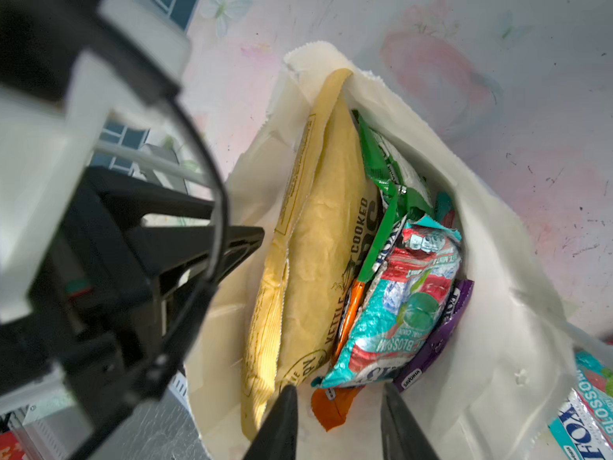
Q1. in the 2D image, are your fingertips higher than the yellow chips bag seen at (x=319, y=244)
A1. No

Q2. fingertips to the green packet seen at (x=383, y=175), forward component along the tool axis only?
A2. 9.9 cm

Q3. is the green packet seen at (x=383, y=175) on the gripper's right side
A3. Yes

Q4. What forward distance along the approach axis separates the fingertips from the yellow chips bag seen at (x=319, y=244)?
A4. 6.7 cm

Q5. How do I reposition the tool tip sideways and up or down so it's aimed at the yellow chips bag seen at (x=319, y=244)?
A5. 0.7 cm to the left, 2.4 cm up

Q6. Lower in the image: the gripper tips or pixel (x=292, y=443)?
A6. Pixel (x=292, y=443)

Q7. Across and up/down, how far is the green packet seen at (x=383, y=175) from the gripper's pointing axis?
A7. 3.2 cm to the right, 5.1 cm up

